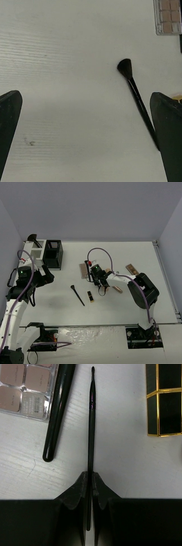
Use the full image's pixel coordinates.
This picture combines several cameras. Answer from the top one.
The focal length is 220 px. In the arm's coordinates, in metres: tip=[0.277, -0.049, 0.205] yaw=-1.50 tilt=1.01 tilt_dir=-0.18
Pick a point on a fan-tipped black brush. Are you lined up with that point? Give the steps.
Fan-tipped black brush: at (138, 98)
Spot straight below the gripper: (43, 91)
Offset right in the image: about 0.158 m
Offset up in the image: about -0.012 m
Image right, in the arm's axes = (cos(yaw), sin(yaw)) = (cos(-1.50), sin(-1.50)) = (0.071, -0.997)
Image up, in the arm's axes = (-sin(yaw), cos(yaw)) = (0.997, 0.071)
Move = offset right * image right + offset up * image up = 0.158 * (0.071, -0.997) + (-0.012) * (0.997, 0.071) = (-0.001, -0.158) m
New position = tip + move = (0.277, -0.049) + (-0.001, -0.158) = (0.276, -0.207) m
Length of the move = sqrt((-0.001)^2 + (-0.158)^2) = 0.158 m
Lined up (within 0.02 m)? 0.158 >= 0.02, so no
